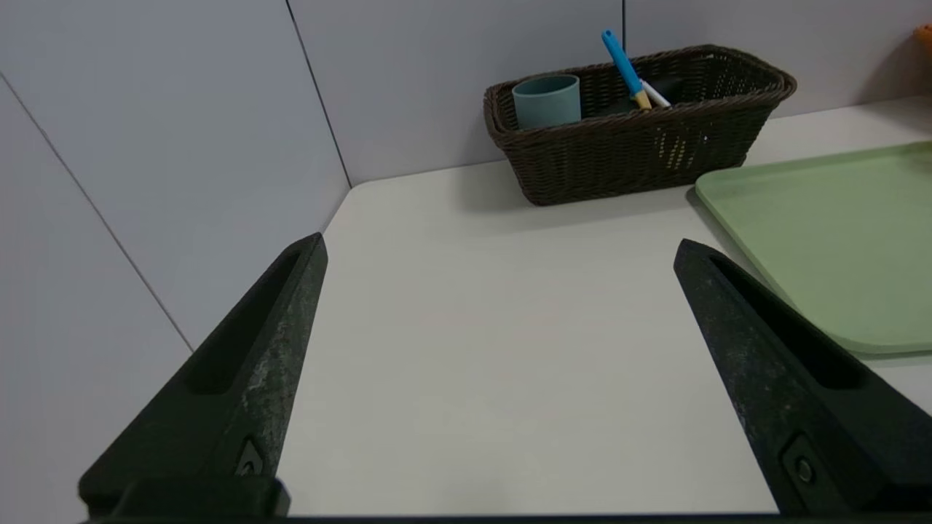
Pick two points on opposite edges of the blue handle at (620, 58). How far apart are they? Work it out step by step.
Physical size ≈ 7.8 cm
Endpoints: (605, 30), (638, 92)
Apparent size = √((638 − 605)² + (92 − 30)²) = 70 px
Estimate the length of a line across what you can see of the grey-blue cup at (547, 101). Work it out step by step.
Physical size ≈ 6.7 cm
Endpoints: (515, 105), (580, 97)
Apparent size = √((580 − 515)² + (105 − 97)²) = 65 px
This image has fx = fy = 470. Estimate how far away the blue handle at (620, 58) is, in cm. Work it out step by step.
Depth = focal length × physical size / apparent size = 470 × 7.8 / 70 = 52.4 cm
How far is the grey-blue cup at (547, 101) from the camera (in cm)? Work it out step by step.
Depth = focal length × physical size / apparent size = 470 × 6.7 / 65 = 48.4 cm
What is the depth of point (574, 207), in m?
0.52
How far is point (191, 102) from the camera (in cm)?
39.0
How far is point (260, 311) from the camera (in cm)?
9.0
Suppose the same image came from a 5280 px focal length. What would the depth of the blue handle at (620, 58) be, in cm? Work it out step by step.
Depth = focal length × physical size / apparent size = 5280 × 7.8 / 70 = 588.3 cm
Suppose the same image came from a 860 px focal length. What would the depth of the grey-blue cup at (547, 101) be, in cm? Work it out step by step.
Depth = focal length × physical size / apparent size = 860 × 6.7 / 65 = 88.6 cm
